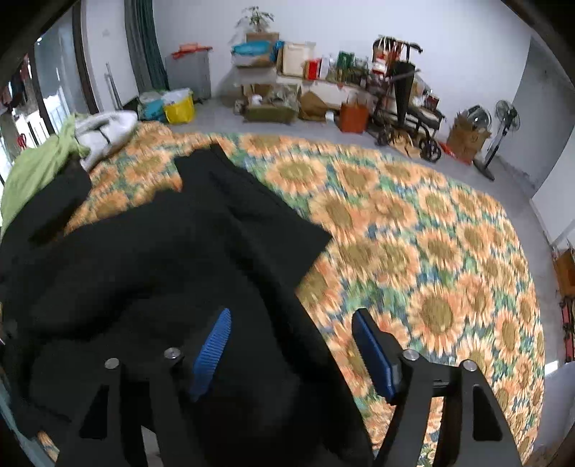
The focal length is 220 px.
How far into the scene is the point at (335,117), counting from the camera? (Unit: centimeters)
168.5
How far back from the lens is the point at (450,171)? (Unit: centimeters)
152.1
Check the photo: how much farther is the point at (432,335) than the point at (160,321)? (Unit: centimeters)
2.5
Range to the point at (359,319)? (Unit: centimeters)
9.3
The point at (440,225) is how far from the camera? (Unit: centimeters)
24.8
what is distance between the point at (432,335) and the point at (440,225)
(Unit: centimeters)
15.6
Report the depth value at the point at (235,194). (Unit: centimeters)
23.0
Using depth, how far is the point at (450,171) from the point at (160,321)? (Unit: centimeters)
223.7
